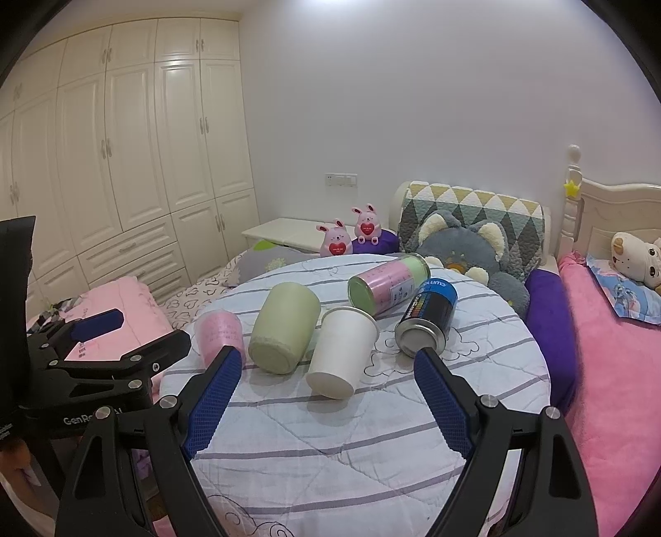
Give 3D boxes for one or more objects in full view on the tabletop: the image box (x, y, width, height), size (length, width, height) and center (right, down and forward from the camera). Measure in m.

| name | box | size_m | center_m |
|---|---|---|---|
| white paper cup | [306, 307, 73, 92] | [0.084, 0.062, 0.060] | [0.017, 0.096, 0.264] |

